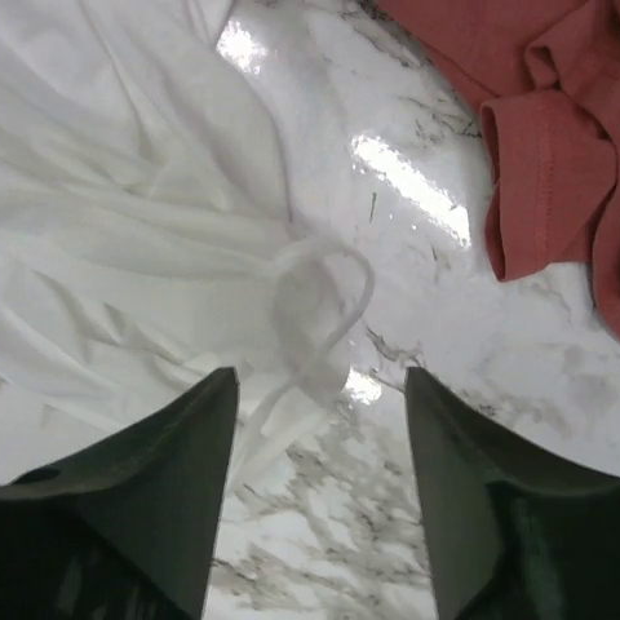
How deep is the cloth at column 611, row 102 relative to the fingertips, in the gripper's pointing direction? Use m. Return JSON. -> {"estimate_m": 0.110}
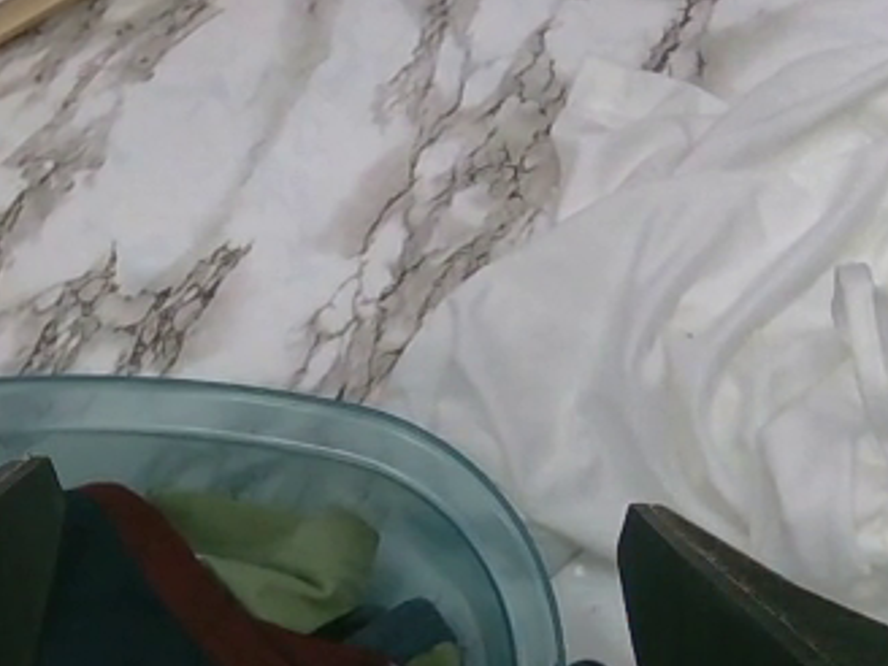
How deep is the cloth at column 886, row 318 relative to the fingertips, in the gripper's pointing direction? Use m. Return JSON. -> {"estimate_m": 0.141}
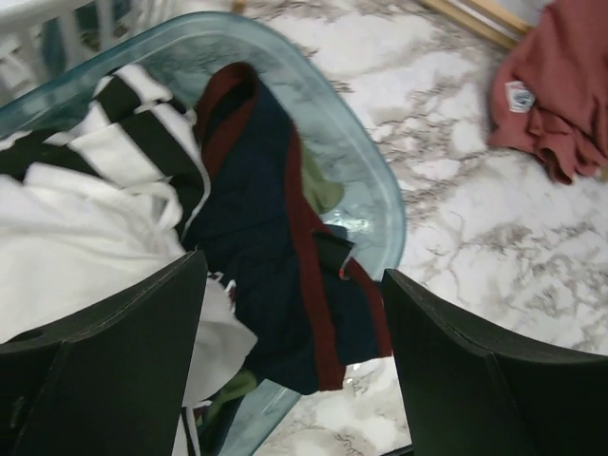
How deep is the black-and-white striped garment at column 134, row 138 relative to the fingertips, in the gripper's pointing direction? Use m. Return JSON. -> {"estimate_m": 0.056}
